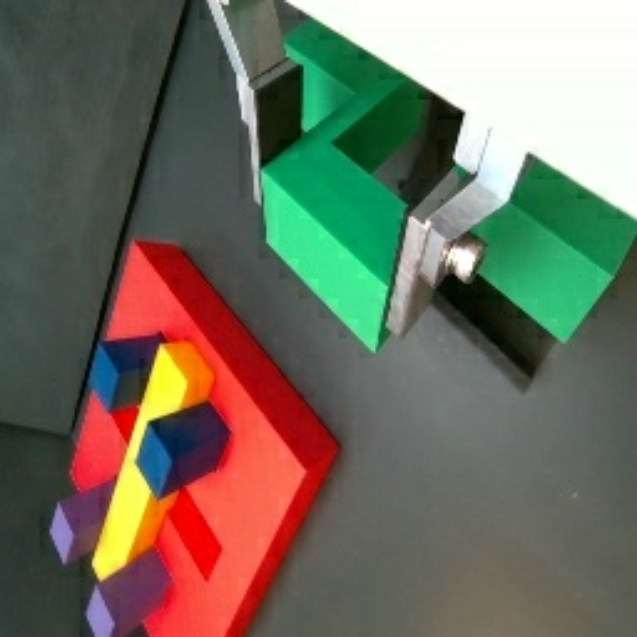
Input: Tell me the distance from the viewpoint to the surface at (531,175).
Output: It's about 16.3 centimeters away.
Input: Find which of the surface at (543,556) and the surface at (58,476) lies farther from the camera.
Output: That's the surface at (58,476).
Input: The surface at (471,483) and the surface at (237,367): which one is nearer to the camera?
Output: The surface at (471,483).
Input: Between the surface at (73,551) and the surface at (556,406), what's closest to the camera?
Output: The surface at (556,406) sits closer.
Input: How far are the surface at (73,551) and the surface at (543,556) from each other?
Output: 37.3 centimeters or so.
